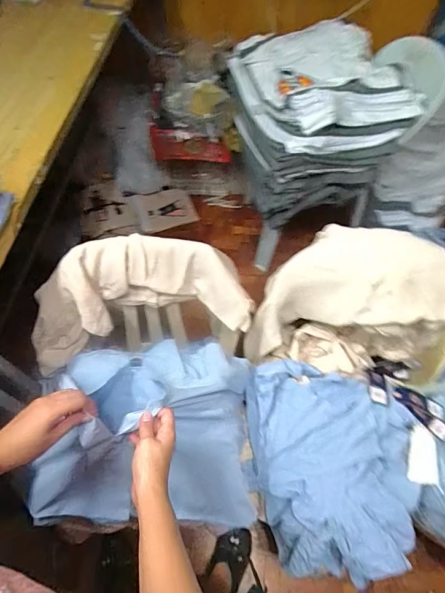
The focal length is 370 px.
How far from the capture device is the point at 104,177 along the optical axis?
1841mm

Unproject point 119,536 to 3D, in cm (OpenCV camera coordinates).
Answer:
(-30.7, 71.8, 112.6)

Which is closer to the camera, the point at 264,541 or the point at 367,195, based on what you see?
the point at 264,541

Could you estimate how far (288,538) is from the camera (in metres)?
0.843

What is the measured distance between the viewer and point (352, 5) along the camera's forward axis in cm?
129.5

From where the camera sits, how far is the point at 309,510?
781 mm

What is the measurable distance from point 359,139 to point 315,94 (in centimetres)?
19.4

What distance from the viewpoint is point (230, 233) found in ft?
5.987

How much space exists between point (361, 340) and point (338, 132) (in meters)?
0.621

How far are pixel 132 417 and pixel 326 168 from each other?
3.176 ft

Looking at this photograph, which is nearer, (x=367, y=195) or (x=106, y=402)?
(x=106, y=402)

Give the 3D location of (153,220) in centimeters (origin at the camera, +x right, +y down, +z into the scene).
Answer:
(-34.6, -38.3, 187.1)

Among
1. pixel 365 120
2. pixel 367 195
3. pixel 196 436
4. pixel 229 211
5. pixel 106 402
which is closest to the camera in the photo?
pixel 196 436

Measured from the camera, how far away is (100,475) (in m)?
0.611

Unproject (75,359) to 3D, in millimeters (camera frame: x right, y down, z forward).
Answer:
(-316, 134, 803)

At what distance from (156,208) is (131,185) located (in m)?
0.166

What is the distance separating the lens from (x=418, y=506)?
2.951ft

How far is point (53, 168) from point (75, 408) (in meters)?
1.118

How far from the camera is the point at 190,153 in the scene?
1.566m

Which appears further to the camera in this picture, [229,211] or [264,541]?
[229,211]

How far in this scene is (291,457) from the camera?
0.812 m

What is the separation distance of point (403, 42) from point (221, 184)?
0.947m

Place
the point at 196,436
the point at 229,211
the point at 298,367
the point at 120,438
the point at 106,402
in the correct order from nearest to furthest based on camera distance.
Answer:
1. the point at 120,438
2. the point at 196,436
3. the point at 106,402
4. the point at 298,367
5. the point at 229,211
